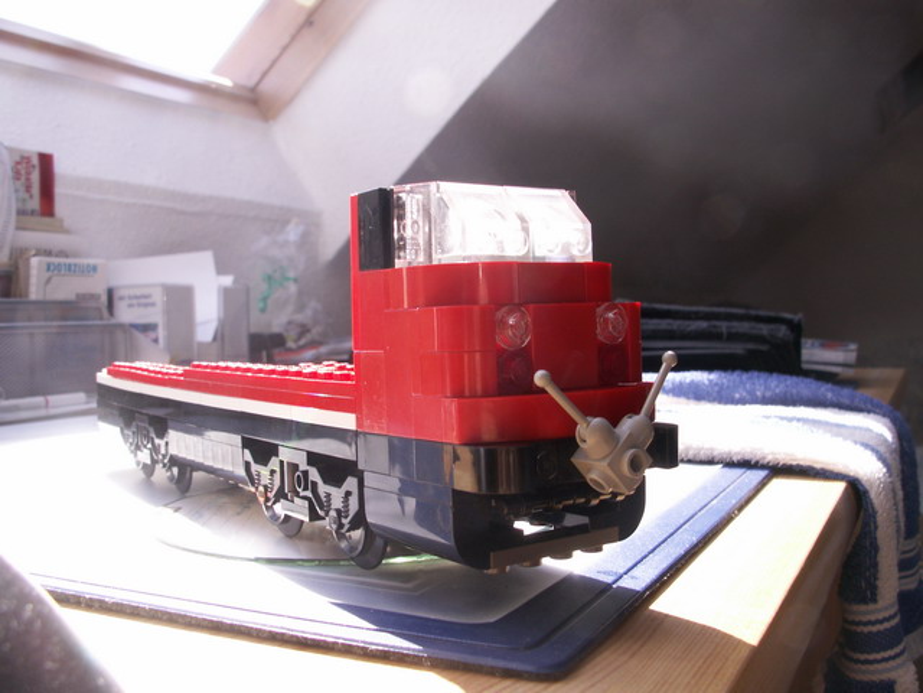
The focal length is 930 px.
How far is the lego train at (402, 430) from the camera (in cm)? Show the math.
Edges: (99, 372), (673, 368)
Real size ≈ 16.9 cm
Size in pixels = √((673 - 99)² + (372 - 368)²) = 574 px
Distance = focal length · real size / size in pixels = 930 · 16.9 / 574 = 27.4 cm
